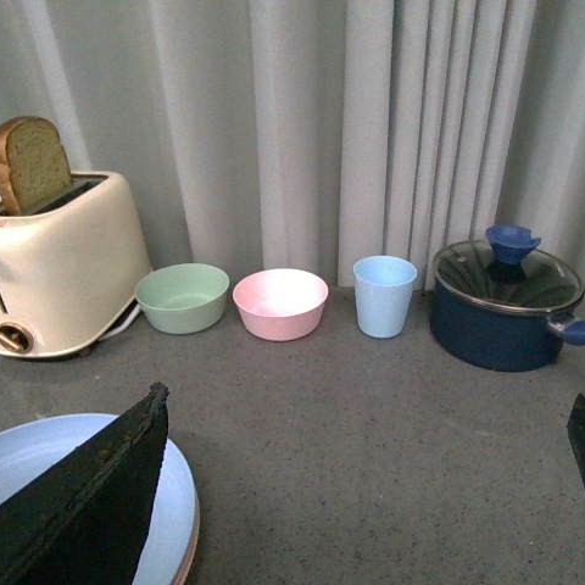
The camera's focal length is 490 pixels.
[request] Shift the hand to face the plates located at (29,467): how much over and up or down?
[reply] 10.0 inches left and 10.0 inches down
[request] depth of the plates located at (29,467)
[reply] 15.8 inches
